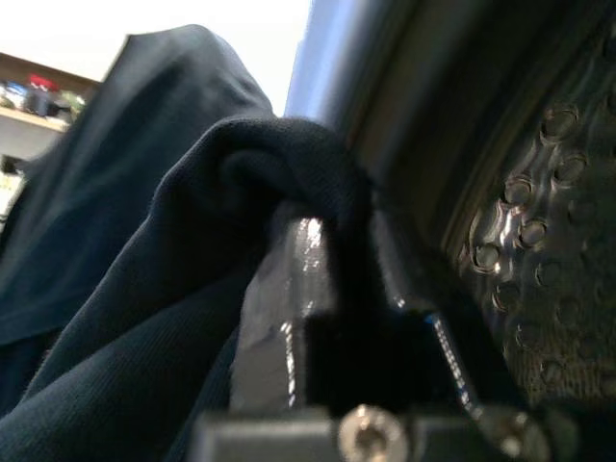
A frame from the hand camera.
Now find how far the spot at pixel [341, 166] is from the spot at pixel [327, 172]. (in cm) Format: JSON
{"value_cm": 0.3}
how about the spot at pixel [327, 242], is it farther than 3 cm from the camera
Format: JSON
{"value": true}
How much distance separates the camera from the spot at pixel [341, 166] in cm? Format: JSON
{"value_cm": 7.0}
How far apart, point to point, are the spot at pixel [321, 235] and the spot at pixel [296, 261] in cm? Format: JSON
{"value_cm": 0.6}
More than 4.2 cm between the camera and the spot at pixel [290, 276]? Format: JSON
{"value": true}
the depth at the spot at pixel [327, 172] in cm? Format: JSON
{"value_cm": 7.0}
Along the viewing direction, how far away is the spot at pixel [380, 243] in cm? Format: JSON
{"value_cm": 6.2}
